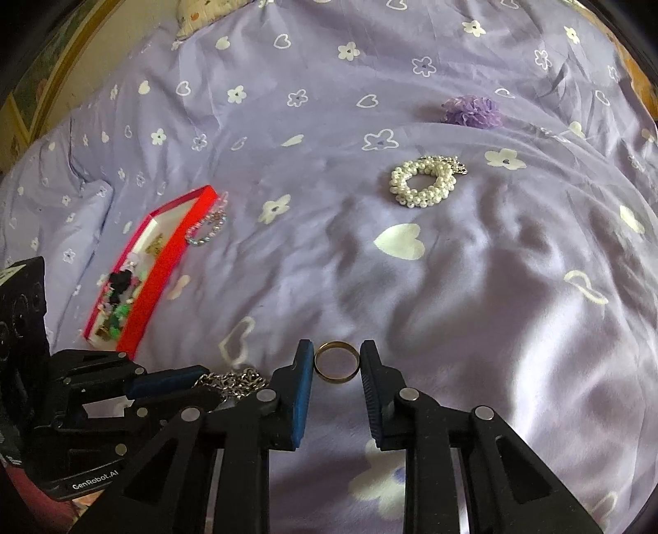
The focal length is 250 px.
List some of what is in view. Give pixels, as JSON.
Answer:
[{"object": "silver chain", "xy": [235, 380]}]

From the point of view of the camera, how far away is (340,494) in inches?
3.19

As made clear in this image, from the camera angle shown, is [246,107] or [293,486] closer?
[293,486]

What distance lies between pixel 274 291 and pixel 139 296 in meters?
0.184

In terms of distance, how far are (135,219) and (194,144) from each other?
237mm

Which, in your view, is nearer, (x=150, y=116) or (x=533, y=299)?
(x=533, y=299)

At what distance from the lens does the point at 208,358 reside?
16.6 cm

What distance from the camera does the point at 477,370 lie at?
0.097 metres

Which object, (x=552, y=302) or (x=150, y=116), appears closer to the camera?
(x=552, y=302)

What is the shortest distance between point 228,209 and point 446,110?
318 millimetres

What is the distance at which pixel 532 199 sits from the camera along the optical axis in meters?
0.149

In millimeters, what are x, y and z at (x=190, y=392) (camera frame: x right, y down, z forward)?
(-81, 62, 116)

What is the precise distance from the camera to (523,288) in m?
0.113

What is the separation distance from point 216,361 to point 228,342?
0.68 inches

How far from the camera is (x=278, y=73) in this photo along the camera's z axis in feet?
1.219

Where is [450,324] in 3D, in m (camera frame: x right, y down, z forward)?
(0.062, 0.023, 0.124)

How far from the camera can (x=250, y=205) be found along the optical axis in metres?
0.288

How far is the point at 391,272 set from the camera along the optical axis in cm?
16.2
